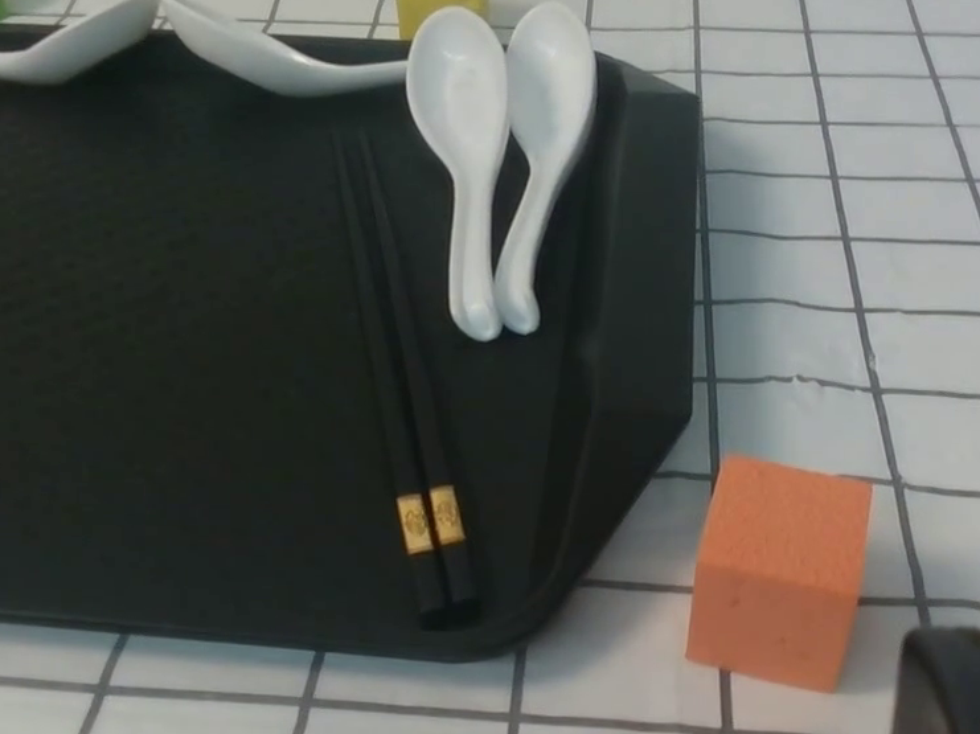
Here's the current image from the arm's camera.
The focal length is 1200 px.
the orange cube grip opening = 1.4 in.
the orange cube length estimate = 2.0 in.
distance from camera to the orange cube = 10.4 in.
